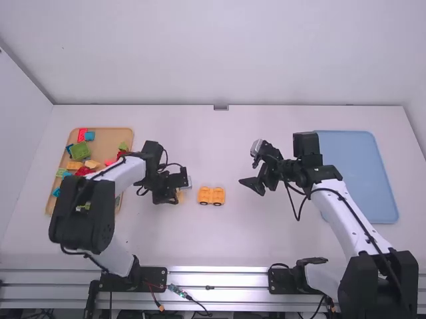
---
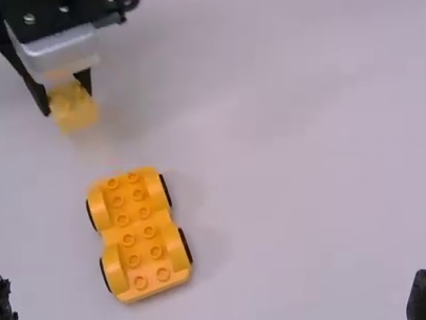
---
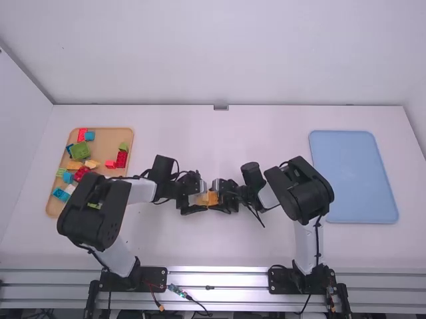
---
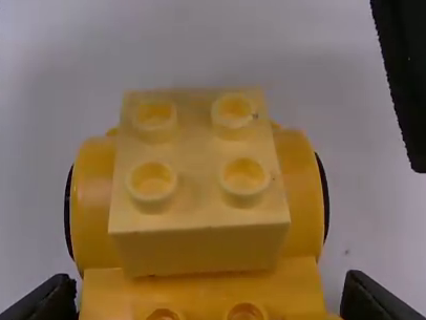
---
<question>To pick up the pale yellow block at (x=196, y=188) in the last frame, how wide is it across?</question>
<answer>32 millimetres</answer>
